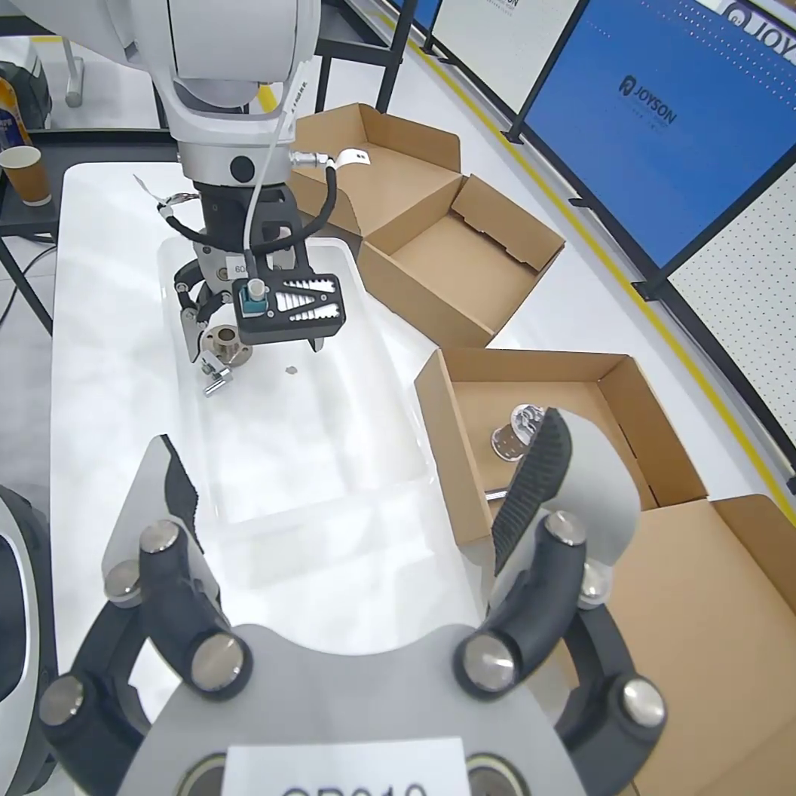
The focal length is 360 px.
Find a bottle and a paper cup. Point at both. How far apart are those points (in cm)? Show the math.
Bottle: at (0, 105), depth ≈ 64.4 cm
Paper cup: at (22, 173), depth ≈ 65.2 cm
Gap in the image plane ≈ 17.2 cm
Depth gap = 65.2 - 64.4 = 0.8 cm
Straight-line distance = sqrt(gap in the image plane^2 + depth gap^2) = sqrt(17.2^2 + 0.8^2) = 17.2 cm
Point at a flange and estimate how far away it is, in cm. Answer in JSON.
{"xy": [225, 338], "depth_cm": 40.7}
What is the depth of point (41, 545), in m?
0.553
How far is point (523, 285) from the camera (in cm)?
63.3
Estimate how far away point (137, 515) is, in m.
0.086
